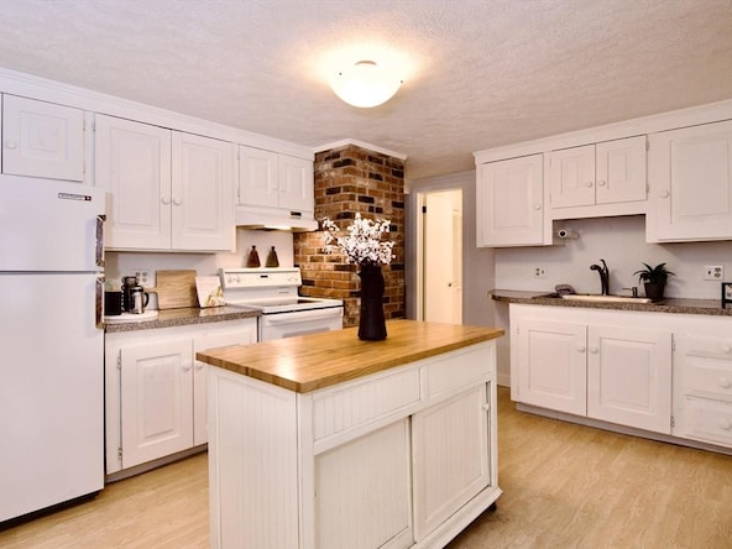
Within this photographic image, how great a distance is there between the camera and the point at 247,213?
332cm

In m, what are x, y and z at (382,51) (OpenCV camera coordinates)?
(0.08, -1.05, 2.04)

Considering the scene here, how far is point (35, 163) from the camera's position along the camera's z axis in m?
2.38

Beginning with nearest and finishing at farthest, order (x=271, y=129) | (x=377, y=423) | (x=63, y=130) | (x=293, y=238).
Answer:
1. (x=377, y=423)
2. (x=63, y=130)
3. (x=271, y=129)
4. (x=293, y=238)

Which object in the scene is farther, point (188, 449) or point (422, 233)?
point (422, 233)

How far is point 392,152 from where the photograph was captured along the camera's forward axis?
12.4ft

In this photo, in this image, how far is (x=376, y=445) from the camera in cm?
157

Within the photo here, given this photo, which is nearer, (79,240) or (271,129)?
(79,240)

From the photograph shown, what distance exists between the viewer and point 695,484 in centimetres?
233

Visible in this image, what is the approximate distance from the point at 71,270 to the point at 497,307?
11.5ft

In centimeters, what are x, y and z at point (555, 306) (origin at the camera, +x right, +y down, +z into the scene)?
(142, 24, 323)

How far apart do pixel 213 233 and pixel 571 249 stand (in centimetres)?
294

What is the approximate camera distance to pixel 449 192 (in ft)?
16.2

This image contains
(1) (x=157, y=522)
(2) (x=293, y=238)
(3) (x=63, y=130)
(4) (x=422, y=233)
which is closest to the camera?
(1) (x=157, y=522)

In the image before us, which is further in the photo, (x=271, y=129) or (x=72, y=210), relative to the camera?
(x=271, y=129)

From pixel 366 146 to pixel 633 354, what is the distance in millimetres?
2496

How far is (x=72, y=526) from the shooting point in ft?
6.76

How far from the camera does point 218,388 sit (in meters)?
1.61

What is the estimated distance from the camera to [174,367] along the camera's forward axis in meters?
2.62

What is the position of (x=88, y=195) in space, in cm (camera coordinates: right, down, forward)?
(-140, -40, 222)

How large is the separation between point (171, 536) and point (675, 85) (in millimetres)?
3505

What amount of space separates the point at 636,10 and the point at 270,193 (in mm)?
2579

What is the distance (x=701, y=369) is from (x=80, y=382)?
3545mm
